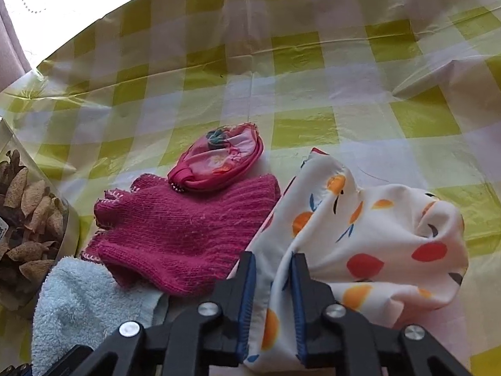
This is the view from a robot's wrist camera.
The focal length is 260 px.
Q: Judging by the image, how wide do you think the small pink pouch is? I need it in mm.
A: 75
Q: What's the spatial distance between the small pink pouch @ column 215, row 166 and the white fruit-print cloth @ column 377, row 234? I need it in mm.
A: 115
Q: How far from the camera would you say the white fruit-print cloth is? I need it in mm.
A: 108
